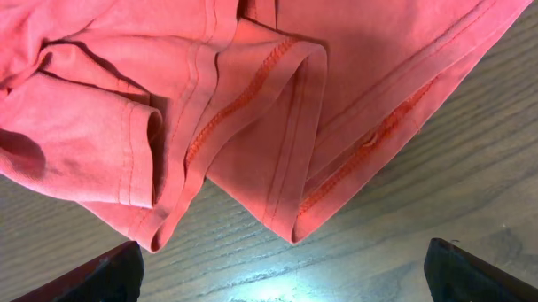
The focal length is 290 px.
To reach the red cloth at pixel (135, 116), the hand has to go left.
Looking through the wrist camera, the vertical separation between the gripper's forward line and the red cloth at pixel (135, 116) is 25 millimetres up.
